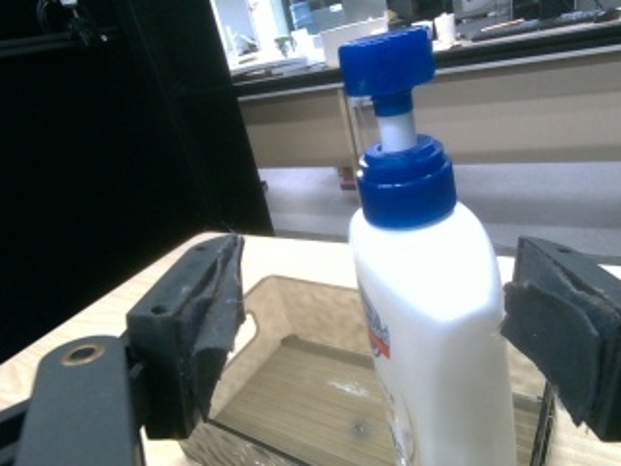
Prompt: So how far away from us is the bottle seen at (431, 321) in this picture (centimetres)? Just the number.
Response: 13.3

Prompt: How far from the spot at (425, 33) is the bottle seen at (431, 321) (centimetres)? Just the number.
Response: 9.1

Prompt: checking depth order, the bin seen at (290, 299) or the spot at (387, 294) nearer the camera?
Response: spot at (387, 294)

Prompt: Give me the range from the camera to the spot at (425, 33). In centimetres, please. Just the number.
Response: 13.1

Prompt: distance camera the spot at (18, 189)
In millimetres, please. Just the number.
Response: 1236

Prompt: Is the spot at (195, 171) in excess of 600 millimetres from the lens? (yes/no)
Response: Yes.

